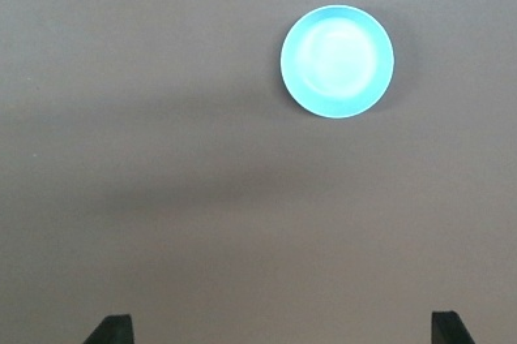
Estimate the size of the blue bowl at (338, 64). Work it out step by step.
Actual size ~ 12.6 cm
Edges: (280, 61), (394, 61)
Apparent size = 394 - 280 = 114 px
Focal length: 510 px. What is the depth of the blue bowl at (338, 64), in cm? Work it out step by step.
Depth = focal length * actual size / apparent size = 510 * 12.6 / 114 = 56.4 cm
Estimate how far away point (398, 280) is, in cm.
63.4
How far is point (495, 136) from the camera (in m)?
0.592
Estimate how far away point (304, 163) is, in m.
0.604
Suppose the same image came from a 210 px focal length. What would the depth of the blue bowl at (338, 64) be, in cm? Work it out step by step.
Depth = focal length * actual size / apparent size = 210 * 12.6 / 114 = 23.2 cm
